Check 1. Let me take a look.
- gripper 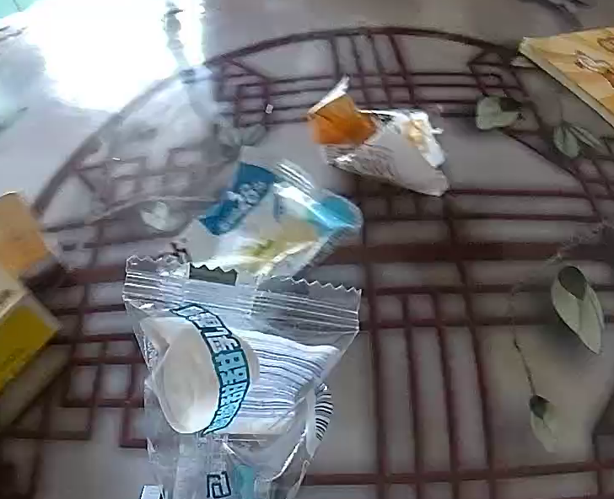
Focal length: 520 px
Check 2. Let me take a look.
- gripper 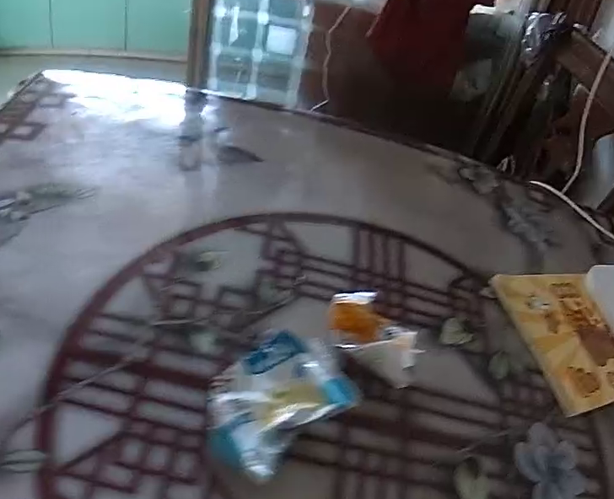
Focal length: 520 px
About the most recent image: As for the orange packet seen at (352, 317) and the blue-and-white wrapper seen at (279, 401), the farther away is the orange packet.
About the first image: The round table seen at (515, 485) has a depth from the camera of 7 inches.
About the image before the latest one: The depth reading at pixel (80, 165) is 12 inches.
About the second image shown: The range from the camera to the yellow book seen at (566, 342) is 17 inches.
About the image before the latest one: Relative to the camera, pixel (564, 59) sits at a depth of 13 inches.
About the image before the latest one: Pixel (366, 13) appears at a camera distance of 15 inches.
